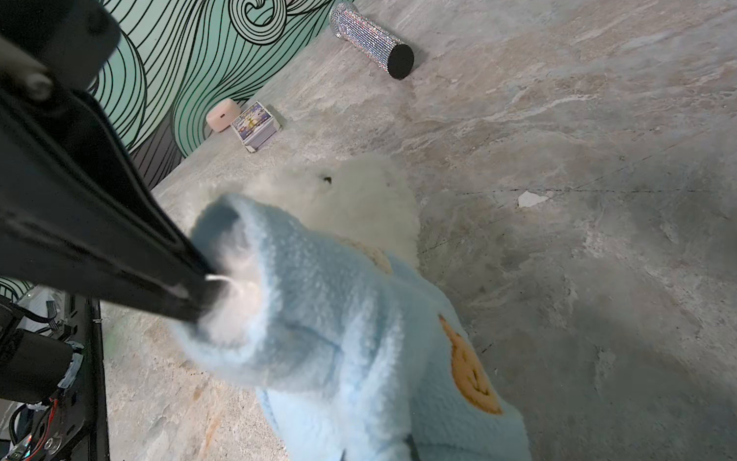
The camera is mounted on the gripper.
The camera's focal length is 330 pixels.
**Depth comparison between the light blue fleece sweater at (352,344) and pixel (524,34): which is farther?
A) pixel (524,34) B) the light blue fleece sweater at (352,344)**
A) pixel (524,34)

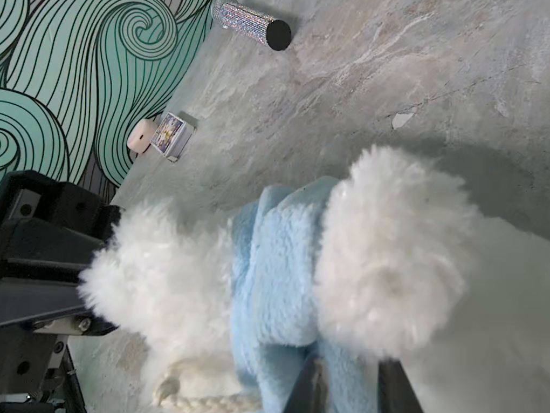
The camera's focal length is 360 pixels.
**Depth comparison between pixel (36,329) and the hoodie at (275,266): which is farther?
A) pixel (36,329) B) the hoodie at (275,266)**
A) pixel (36,329)

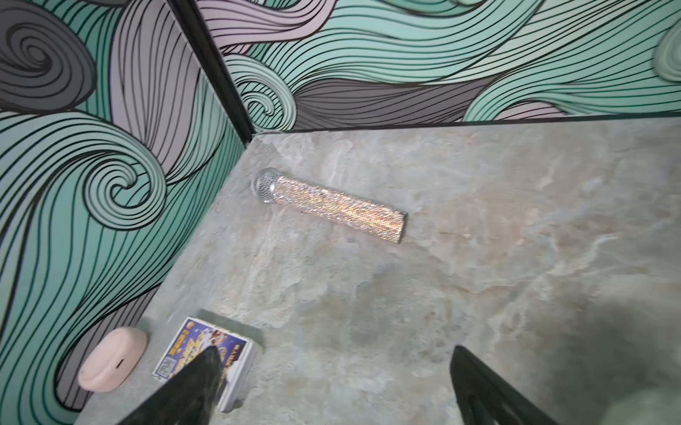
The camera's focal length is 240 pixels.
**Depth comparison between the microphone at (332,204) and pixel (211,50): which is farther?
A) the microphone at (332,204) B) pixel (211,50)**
B) pixel (211,50)

